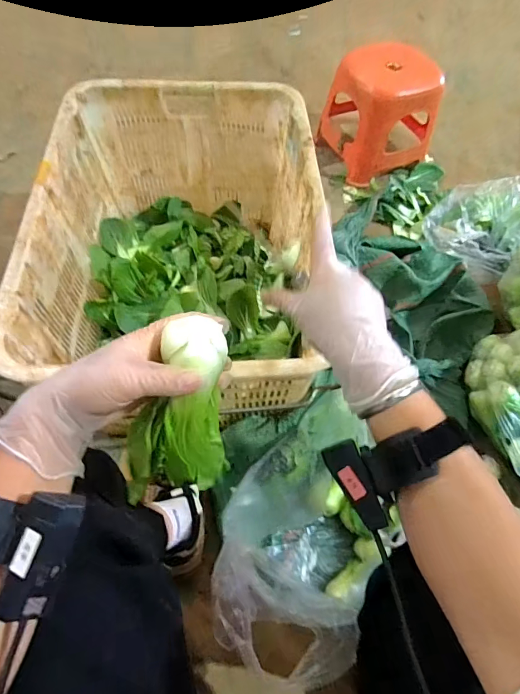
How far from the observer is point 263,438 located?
0.672 meters

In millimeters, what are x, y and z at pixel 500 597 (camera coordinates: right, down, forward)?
(146, 151, 239)

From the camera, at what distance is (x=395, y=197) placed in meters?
1.146

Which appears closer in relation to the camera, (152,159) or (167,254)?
(167,254)

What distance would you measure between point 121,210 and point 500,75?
59.70 inches

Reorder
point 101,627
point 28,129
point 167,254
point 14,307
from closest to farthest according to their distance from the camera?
1. point 101,627
2. point 14,307
3. point 167,254
4. point 28,129

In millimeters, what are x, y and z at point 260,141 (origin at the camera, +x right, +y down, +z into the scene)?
(2, -478, 919)

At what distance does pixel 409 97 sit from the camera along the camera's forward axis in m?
1.069

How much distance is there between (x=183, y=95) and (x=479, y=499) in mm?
907

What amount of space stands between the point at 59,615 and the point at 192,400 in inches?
7.83

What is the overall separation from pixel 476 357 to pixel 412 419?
665 mm

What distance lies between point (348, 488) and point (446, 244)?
90.6 centimetres

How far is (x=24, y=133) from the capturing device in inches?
49.66

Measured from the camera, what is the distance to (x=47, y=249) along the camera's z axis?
635 mm

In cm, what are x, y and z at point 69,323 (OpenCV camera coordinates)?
(-34.5, -4.3, 71.9)

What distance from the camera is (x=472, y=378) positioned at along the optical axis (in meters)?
0.831

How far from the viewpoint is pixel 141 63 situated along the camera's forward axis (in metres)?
1.461

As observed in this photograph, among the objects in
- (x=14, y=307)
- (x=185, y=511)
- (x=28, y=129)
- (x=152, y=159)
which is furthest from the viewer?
(x=28, y=129)

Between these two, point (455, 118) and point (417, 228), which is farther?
point (455, 118)

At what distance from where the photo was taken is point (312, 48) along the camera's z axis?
164.0 cm

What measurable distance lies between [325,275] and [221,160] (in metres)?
0.742

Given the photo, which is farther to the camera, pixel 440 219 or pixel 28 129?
pixel 28 129

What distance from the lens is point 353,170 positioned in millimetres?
1191
